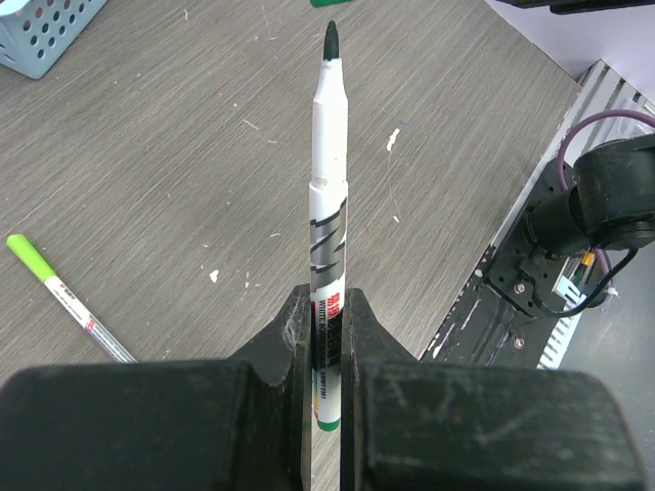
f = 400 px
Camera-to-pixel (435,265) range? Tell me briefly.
Its depth is about 15.8 inches.
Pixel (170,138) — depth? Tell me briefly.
14.3 inches, roughly.
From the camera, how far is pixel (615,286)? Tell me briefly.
Looks like 18.0 inches.
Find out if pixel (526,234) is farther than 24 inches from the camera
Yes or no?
no
